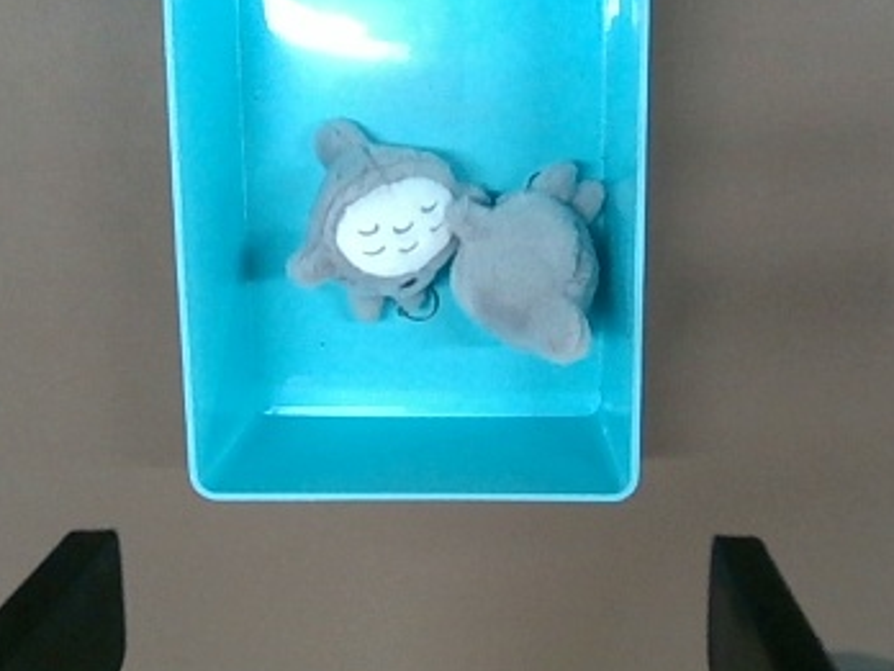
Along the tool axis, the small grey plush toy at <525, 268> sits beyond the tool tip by 38cm.
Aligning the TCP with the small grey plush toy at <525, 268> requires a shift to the right.
